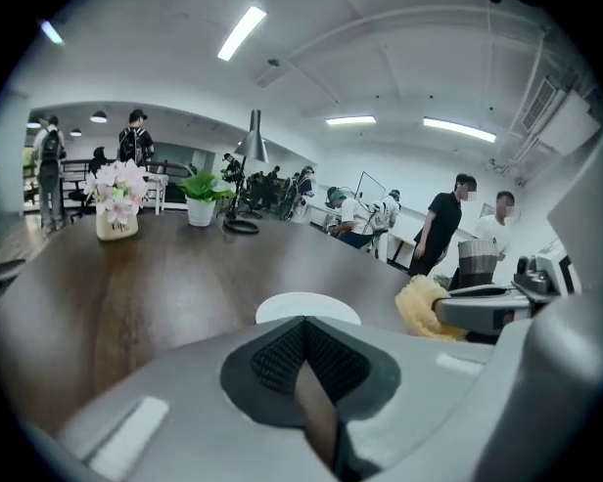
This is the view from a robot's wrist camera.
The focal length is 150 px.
the depth at the scrubber near <422, 306>? I need it in cm. Roughly is fine. Reply in plain English. 12cm.
how far is the plate near <308, 306> from point <221, 152> in real life
I need it in cm. Roughly is fine. Reply in plain English. They're about 458cm apart.
Distance from the scrubber near <422, 306> to point <359, 344>? I need it in cm. Roughly is fine. Reply in plain English. About 11cm, straight-line.
Checking: how far is point <413, 212> from point <334, 308>? I need it in cm. Roughly is fine. Reply in plain English. Around 377cm, point to point.
